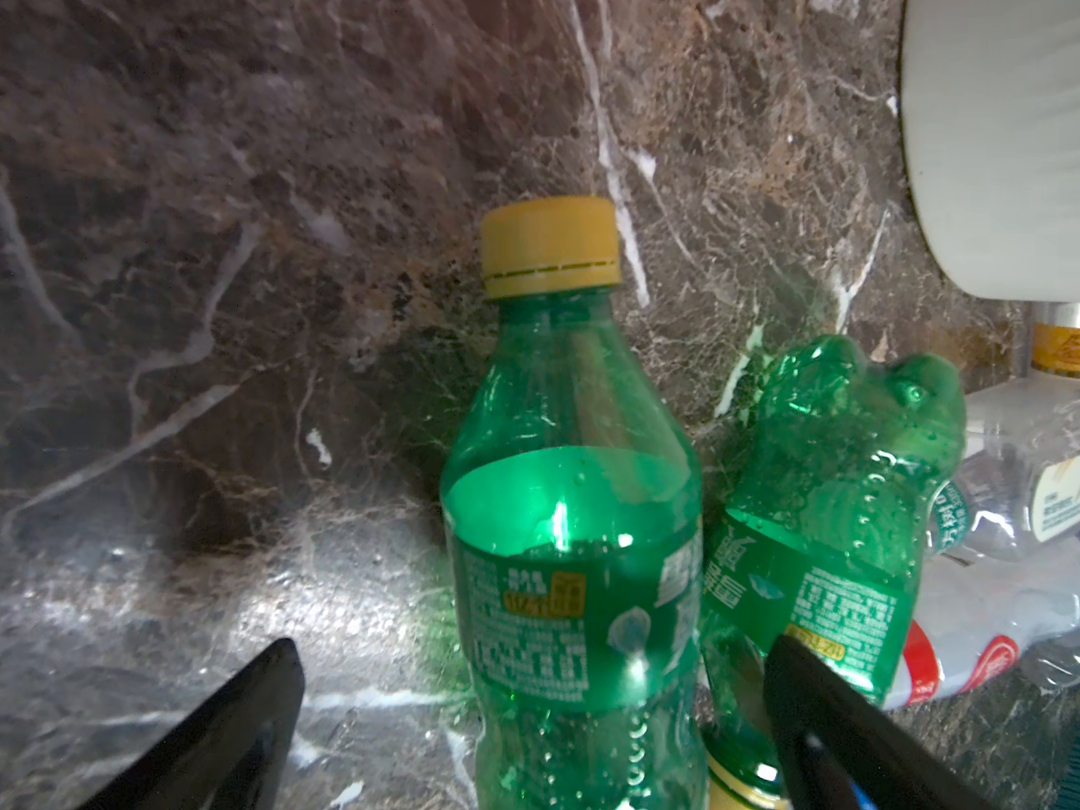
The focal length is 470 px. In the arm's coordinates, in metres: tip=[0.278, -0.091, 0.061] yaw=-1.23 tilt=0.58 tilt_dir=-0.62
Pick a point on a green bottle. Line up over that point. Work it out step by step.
Green bottle: at (569, 532)
Going straight down, the gripper lands at: (525, 665)
Offset right in the image ≈ 0.006 m
Offset up in the image ≈ 0.026 m
Image right, in the arm's axes = (cos(yaw), sin(yaw)) = (cos(-1.23), sin(-1.23)) = (0.334, -0.942)
Image up, in the arm's axes = (-sin(yaw), cos(yaw)) = (0.942, 0.334)
Move = offset right × image right + offset up × image up = 0.006 × (0.334, -0.942) + 0.026 × (0.942, 0.334) = (0.026, 0.003) m
Goal = tip + move = (0.278, -0.091) + (0.026, 0.003) = (0.304, -0.088) m
Distance to move = √(0.026² + 0.003²) = 0.026 m
Lined up before moving (within 0.02 m)? 0.026 ≥ 0.02, so no
